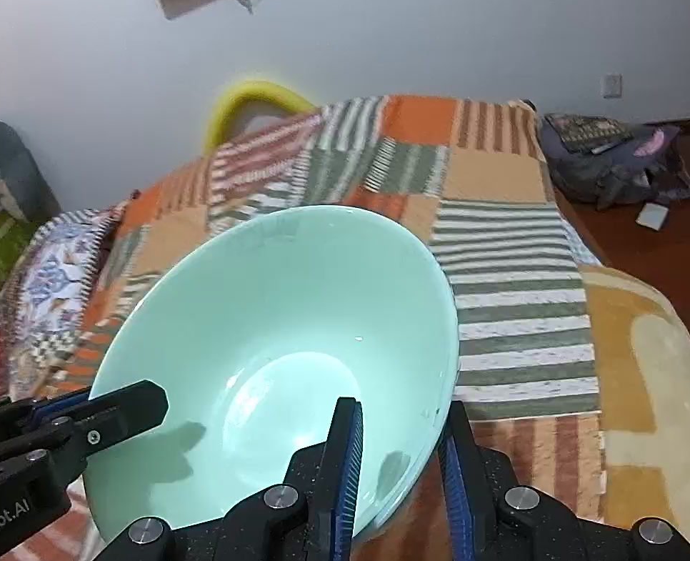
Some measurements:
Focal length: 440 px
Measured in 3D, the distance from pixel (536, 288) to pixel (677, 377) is 4.7 in.
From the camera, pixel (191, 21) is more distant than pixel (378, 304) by 39.3 in.
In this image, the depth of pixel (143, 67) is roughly 48.7 in.
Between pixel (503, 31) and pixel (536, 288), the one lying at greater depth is pixel (503, 31).
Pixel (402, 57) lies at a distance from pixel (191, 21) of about 26.9 in.
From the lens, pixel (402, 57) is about 50.0 in away.
